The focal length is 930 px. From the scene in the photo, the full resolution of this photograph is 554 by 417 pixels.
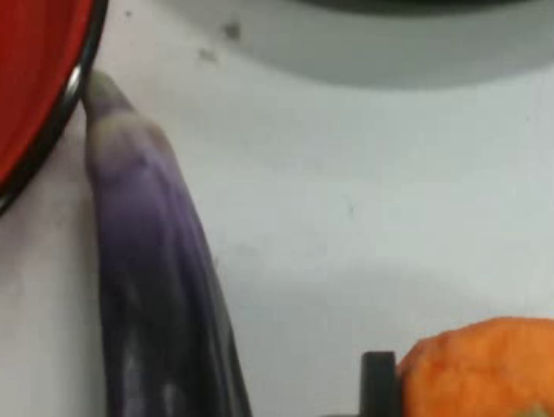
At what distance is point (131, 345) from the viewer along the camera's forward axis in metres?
0.226

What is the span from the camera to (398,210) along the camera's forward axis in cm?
26.7

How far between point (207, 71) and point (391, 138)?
60 mm

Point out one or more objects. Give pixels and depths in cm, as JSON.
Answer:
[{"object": "purple eggplant", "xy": [159, 326], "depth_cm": 22.7}]

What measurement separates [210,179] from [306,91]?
0.040m

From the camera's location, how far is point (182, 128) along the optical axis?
0.282 meters

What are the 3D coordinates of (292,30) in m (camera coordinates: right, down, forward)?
(0.005, -0.055, 0.292)

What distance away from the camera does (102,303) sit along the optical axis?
9.18 inches

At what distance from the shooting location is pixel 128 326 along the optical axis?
0.228 m

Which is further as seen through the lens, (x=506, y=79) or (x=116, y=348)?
(x=506, y=79)

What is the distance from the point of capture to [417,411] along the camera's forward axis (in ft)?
0.512

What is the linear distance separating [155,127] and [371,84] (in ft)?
0.230

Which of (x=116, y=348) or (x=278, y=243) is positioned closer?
(x=116, y=348)

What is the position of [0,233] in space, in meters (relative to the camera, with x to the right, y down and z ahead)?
(-0.078, 0.007, 0.275)

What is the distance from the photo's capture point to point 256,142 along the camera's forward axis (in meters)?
0.278

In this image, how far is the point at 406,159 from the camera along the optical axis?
272mm

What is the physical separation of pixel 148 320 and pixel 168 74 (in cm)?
9.2
